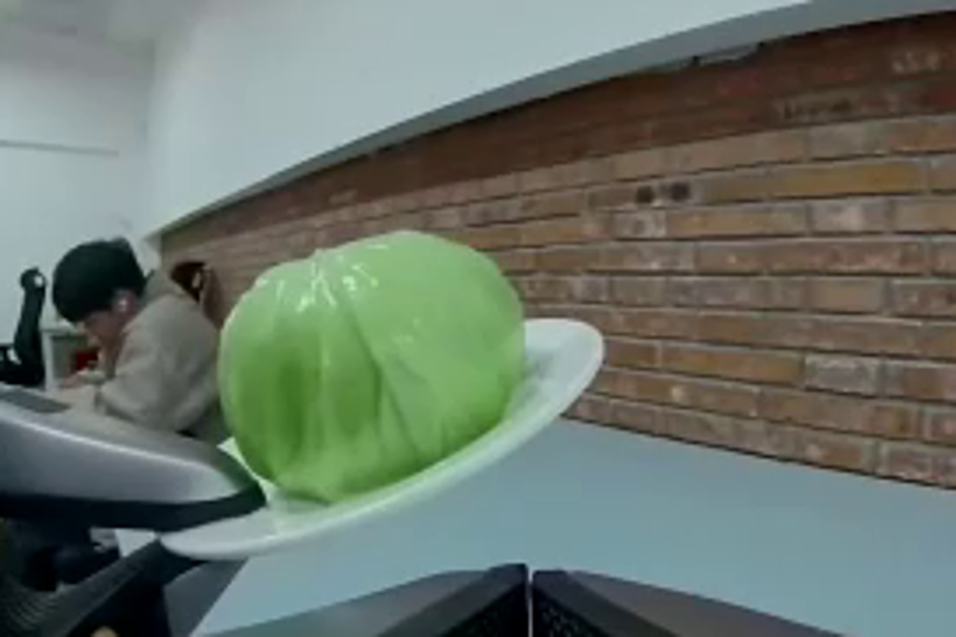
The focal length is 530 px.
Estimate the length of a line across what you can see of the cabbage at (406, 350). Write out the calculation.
Actual size ≈ 7.5 cm
Edge pixels: (227, 411), (522, 312)
Apparent size = √((522 − 227)² + (411 − 312)²) = 311 px
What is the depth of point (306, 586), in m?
0.424
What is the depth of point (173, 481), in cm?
10.2
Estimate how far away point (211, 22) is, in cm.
239.4
